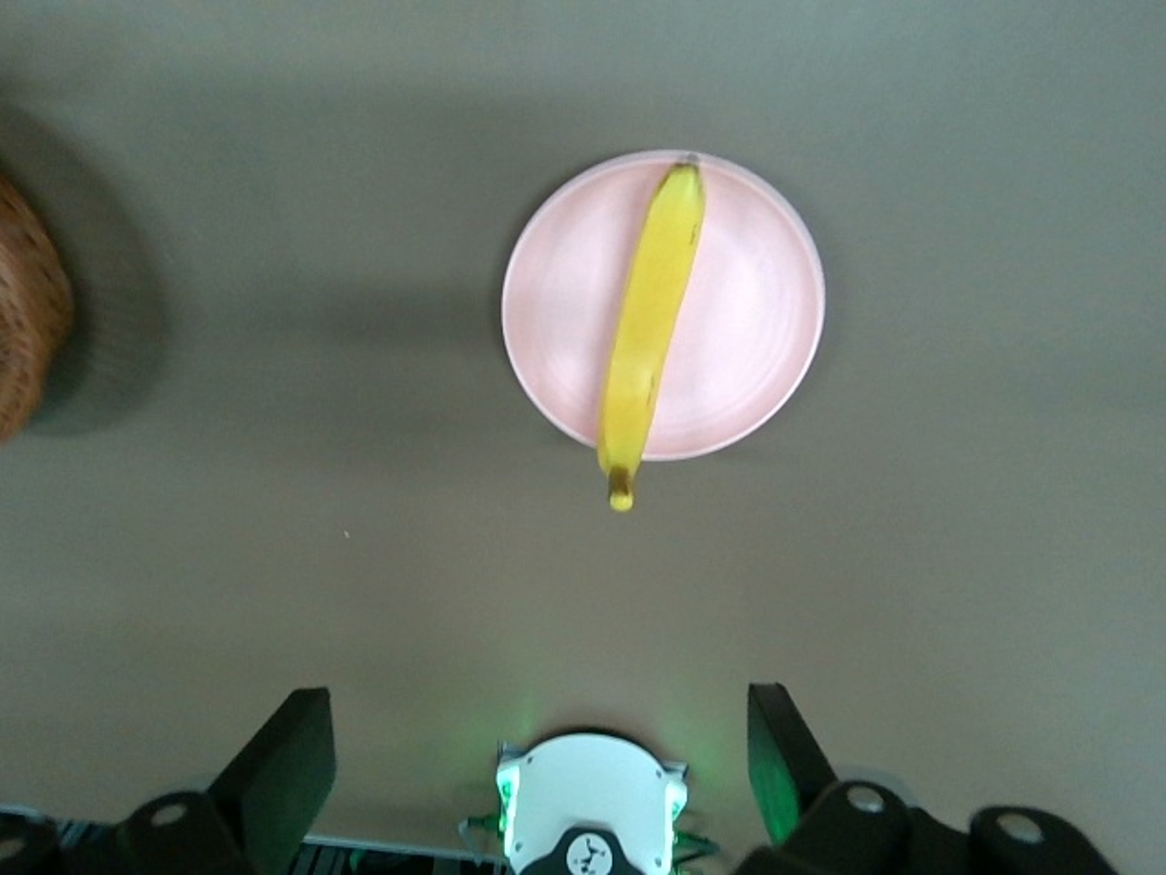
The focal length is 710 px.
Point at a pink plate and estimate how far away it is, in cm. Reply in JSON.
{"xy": [747, 336], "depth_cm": 45.3}
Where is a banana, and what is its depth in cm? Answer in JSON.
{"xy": [662, 265], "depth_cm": 41.5}
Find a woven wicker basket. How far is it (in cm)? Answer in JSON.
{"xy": [33, 283], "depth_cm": 42.3}
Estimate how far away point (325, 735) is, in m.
0.144
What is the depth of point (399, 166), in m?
0.424
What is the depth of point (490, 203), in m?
0.431
